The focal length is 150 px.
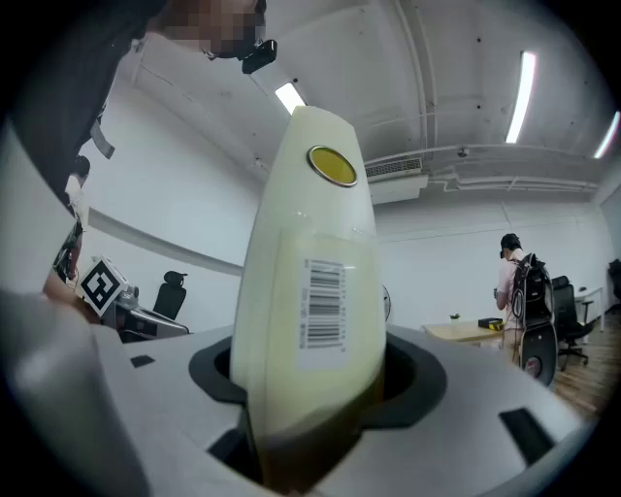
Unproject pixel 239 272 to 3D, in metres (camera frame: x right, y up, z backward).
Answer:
(-1.196, -0.399, -2.222)

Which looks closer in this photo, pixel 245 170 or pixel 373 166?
pixel 373 166

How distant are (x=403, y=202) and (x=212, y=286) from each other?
3.544 meters

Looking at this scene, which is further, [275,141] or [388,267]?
[388,267]

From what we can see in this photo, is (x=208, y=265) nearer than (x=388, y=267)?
Yes

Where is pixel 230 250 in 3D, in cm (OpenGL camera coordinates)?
(-121.0, -4.7, -199.1)

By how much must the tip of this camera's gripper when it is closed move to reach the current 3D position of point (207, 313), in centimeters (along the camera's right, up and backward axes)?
(-145.0, -84.9, -156.4)

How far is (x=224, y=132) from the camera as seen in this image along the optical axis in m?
1.553

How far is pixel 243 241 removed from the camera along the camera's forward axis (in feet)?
7.215

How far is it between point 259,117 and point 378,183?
205.0cm

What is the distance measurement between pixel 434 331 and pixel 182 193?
346.0 centimetres

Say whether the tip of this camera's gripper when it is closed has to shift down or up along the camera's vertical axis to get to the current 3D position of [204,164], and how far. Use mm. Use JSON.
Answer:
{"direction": "up", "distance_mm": 1223}

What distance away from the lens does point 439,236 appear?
2.013 metres

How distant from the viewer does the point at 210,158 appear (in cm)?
168.9

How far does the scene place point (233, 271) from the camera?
6.999 ft

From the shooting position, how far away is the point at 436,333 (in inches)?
47.11

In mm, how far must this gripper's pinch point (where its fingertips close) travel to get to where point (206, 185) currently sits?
2320

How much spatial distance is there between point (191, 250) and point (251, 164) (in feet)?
5.079

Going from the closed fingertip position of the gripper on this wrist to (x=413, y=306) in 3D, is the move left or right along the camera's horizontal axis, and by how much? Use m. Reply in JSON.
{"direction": "right", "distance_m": 1.566}

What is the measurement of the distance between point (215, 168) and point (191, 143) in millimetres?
514

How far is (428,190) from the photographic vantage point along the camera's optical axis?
229.6cm

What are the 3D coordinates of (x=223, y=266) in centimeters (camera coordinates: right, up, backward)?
(-133.3, -28.0, -199.1)

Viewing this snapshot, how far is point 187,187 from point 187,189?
0.087 feet

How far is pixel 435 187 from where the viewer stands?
2.228 metres

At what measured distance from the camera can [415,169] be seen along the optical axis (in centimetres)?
175.0

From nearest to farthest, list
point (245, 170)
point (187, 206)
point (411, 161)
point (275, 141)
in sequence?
1. point (187, 206)
2. point (411, 161)
3. point (275, 141)
4. point (245, 170)

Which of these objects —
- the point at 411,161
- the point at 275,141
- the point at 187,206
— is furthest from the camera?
the point at 275,141
